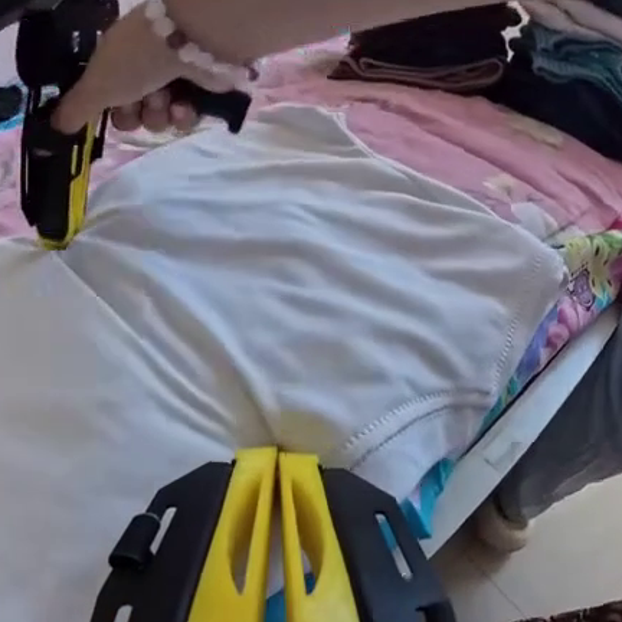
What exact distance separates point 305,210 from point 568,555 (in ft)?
3.04

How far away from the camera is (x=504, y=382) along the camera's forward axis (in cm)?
24.2

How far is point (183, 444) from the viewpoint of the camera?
0.587 feet

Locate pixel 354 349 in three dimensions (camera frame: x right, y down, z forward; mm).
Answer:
(24, 20, 224)

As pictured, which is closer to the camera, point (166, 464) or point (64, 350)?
point (166, 464)

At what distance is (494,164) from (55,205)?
431 millimetres

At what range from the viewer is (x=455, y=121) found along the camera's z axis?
0.53 m

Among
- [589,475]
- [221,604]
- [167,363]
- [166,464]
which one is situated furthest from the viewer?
[589,475]

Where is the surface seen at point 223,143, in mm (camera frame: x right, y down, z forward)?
(-84, -176, 408)

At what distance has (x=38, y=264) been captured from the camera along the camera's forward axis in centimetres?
27.5

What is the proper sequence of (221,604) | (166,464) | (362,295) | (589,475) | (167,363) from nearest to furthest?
(221,604), (166,464), (167,363), (362,295), (589,475)

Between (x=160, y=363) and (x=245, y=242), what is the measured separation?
4.32 inches

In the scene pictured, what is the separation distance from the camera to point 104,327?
22.6cm

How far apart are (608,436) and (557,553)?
1.565 feet

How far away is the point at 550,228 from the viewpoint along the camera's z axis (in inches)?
14.56

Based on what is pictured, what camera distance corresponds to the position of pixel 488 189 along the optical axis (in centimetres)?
39.0

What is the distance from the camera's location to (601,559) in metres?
0.69

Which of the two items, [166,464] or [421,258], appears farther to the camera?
[421,258]

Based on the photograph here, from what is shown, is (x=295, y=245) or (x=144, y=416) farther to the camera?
(x=295, y=245)

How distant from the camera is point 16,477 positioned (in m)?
0.16

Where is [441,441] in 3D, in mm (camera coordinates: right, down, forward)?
(76, 71, 218)

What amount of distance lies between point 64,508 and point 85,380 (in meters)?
0.07

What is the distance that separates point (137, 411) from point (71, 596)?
95 mm
